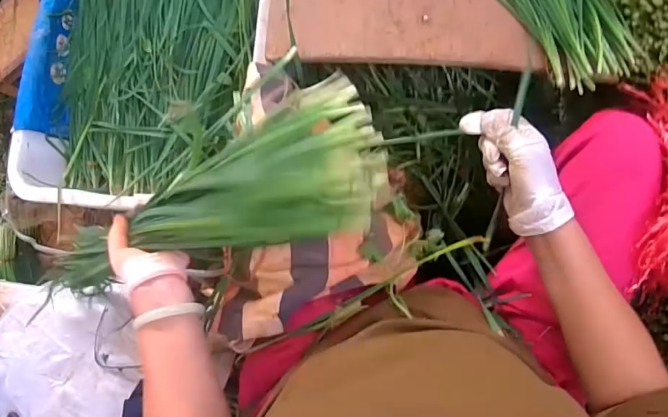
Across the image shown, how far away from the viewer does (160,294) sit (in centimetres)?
42.0

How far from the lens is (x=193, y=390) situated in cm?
37.9

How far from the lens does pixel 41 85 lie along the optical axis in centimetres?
65.0

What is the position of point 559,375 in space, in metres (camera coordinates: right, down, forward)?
(0.253, 0.175, 0.414)

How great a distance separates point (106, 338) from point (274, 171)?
14.48 inches

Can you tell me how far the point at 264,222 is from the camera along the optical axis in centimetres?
40.7

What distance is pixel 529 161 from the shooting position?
0.373 meters

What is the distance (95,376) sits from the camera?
52.3 cm

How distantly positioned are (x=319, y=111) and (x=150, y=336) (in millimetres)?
282

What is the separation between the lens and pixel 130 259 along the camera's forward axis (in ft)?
1.423

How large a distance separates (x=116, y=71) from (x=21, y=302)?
17.07 inches

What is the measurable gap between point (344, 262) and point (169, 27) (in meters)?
0.499

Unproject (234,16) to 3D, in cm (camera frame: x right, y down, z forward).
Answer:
(-15.2, -31.7, 66.4)

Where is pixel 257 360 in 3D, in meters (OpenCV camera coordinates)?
(-0.082, 0.173, 0.476)

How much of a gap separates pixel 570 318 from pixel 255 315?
307 millimetres

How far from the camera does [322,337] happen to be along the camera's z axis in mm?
452

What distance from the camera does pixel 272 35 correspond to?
53.9 cm

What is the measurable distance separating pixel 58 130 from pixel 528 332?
83.1cm
